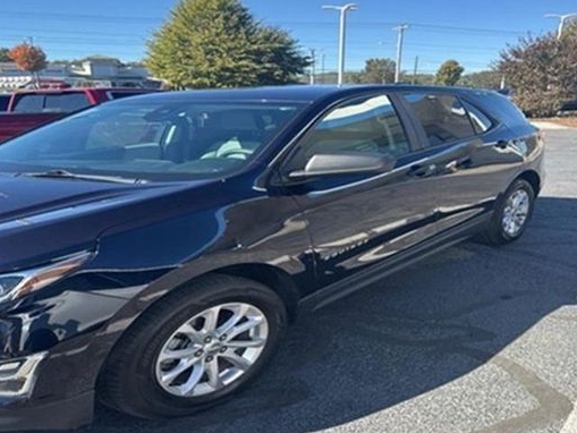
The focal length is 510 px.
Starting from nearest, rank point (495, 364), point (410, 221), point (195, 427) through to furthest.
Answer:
1. point (195, 427)
2. point (495, 364)
3. point (410, 221)

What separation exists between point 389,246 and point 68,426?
2.02 m

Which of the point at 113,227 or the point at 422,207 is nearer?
the point at 113,227

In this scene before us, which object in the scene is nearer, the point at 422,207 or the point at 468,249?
the point at 422,207

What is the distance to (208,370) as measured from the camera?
2.37 meters

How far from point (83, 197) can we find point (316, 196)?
44.3 inches

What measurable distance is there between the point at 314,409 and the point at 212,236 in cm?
96

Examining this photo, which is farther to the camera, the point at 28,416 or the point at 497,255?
the point at 497,255

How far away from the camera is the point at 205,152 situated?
2796 mm

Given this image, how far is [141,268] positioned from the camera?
1.97 m

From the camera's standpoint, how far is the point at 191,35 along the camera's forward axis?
33.0 metres

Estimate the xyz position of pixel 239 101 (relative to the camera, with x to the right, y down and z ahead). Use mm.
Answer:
(-302, -712, 3167)

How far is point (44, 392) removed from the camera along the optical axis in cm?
187

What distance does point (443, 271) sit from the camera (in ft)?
13.6

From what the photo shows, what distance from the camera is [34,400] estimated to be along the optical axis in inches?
73.5

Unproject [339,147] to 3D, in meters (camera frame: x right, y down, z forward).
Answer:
(0.30, -0.41, 3.05)

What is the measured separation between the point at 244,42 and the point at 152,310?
32352 millimetres

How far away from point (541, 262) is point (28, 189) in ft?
12.9

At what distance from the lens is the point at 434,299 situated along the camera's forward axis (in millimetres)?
3598

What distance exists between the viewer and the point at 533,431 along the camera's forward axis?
223cm

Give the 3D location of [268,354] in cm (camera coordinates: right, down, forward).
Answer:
(-10, 69, 257)

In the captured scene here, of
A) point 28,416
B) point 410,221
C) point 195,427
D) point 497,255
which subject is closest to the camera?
point 28,416

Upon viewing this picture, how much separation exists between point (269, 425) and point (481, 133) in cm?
301
